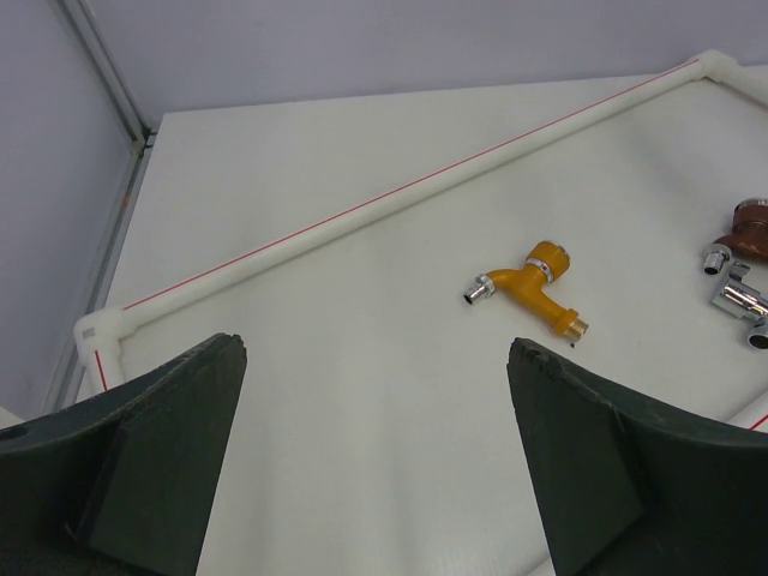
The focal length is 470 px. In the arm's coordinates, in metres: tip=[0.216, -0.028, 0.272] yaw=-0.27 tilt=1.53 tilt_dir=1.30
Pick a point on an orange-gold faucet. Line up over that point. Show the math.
Orange-gold faucet: pixel (547, 263)
Spot straight below the gripper: (390, 521)
Gap right in the image: about 0.158 m
Gap up in the image: about 0.221 m
Image right, in the arm's axes = (cos(yaw), sin(yaw)) = (cos(-0.27), sin(-0.27)) = (0.964, -0.267)
Image up, in the arm's axes = (-sin(yaw), cos(yaw)) = (0.267, 0.964)
Move = gap right * image right + gap up * image up = 0.158 * (0.964, -0.267) + 0.221 * (0.267, 0.964) = (0.211, 0.171) m
Goal = tip + move = (0.216, -0.028) + (0.211, 0.171) = (0.427, 0.143) m
Length of the move = sqrt(0.211^2 + 0.171^2) = 0.272 m
Lined up already (within 0.02 m)? 0.272 >= 0.02, so no
